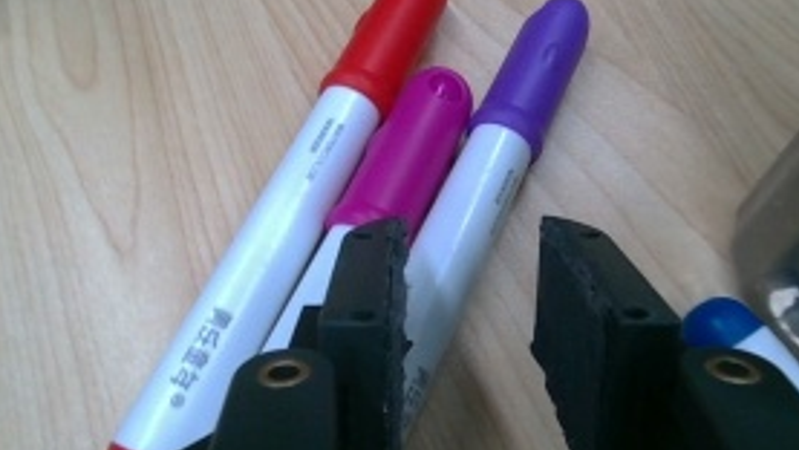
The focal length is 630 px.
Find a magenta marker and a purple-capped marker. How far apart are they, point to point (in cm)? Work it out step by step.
Magenta marker: at (411, 148), depth ~ 13.0 cm
Purple-capped marker: at (509, 122), depth ~ 13.4 cm
Offset across the image ~ 2.2 cm
Depth offset = 13.4 - 13.0 = 0.4 cm
Straight-line distance = sqrt(offset across the image**2 + depth offset**2) = sqrt(2.2**2 + 0.4**2) = 2.2 cm
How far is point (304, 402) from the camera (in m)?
0.06
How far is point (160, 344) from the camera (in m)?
0.12
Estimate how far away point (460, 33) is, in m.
0.17
